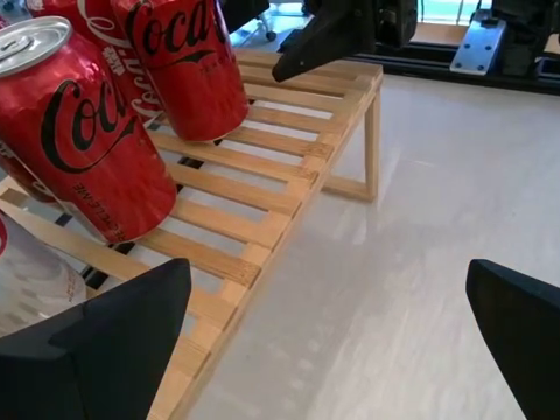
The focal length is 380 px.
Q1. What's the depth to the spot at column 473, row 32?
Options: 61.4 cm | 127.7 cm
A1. 61.4 cm

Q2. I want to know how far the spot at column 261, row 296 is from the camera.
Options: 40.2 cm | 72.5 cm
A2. 40.2 cm

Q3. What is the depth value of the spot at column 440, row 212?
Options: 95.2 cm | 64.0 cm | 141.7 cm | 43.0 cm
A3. 43.0 cm

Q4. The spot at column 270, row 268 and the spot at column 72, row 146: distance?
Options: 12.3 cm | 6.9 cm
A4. 12.3 cm

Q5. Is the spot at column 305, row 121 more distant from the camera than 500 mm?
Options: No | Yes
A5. No

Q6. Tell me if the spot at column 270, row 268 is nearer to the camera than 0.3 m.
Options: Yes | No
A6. Yes

